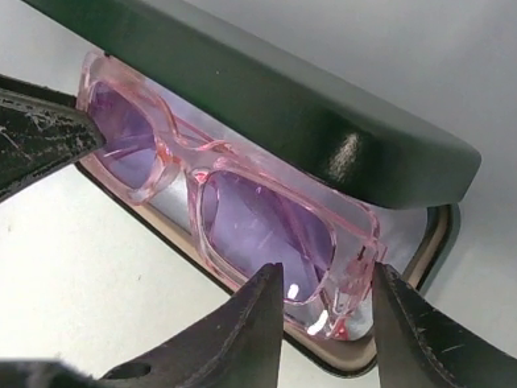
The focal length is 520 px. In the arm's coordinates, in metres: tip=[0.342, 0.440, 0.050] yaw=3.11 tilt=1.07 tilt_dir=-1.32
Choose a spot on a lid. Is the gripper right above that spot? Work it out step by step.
Lid: at (364, 147)
Going straight down, the gripper lands at: (329, 276)
Error right in the image ~ 0.035 m
Error up in the image ~ 0.022 m
Image right, in the arm's axes = (cos(yaw), sin(yaw)) = (cos(3.11), sin(3.11)) = (-1.000, 0.032)
Image up, in the arm's axes = (-sin(yaw), cos(yaw)) = (-0.032, -1.000)
Move = error right * image right + error up * image up = 0.035 * (-1.000, 0.032) + 0.022 * (-0.032, -1.000) = (-0.036, -0.021) m
Target = tip + move = (0.342, 0.440) + (-0.036, -0.021) = (0.306, 0.419) m
Distance to move = sqrt((-0.036)**2 + (-0.021)**2) = 0.042 m
Lined up (within 0.02 m)? 0.042 >= 0.02, so no
